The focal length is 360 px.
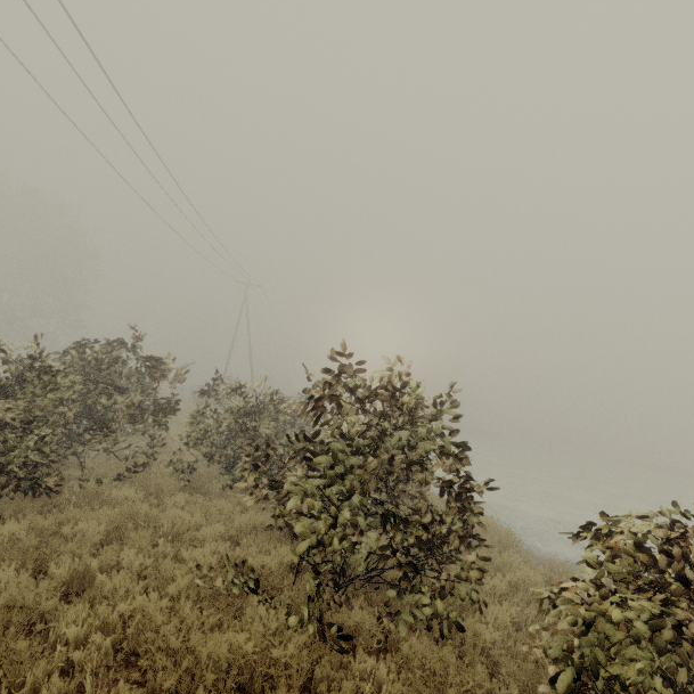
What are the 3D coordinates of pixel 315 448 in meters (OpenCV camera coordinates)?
(-0.45, 1.45, 5.11)

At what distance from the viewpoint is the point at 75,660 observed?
364 cm

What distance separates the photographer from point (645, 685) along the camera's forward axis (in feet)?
8.51

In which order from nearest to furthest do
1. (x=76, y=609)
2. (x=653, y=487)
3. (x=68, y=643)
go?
(x=68, y=643) < (x=76, y=609) < (x=653, y=487)

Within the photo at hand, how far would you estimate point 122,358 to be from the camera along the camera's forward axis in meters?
8.96

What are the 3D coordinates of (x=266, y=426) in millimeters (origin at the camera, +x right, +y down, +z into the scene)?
(-2003, 2005, 8965)

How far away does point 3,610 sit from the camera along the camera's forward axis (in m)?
3.75

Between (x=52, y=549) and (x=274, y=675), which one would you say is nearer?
(x=274, y=675)

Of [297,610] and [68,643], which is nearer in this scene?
[68,643]

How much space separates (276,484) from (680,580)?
172 inches

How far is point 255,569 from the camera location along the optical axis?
5.60m

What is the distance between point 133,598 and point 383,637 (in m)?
3.36

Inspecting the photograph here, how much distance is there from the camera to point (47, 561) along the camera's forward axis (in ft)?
17.3

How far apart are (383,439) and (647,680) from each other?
9.73 ft

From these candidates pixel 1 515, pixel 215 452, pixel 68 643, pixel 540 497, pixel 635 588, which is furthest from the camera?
pixel 540 497

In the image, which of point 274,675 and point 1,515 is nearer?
point 274,675

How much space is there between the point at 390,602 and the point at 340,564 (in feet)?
3.75
